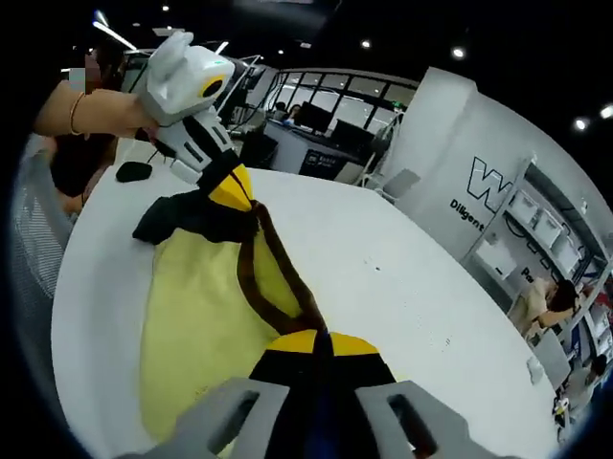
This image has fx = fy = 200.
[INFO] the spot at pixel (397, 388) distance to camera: 0.054 m
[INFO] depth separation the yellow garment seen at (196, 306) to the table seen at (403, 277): 0.251 m
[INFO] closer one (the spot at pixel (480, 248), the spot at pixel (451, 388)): the spot at pixel (451, 388)
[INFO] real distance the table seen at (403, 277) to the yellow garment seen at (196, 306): 0.423 m
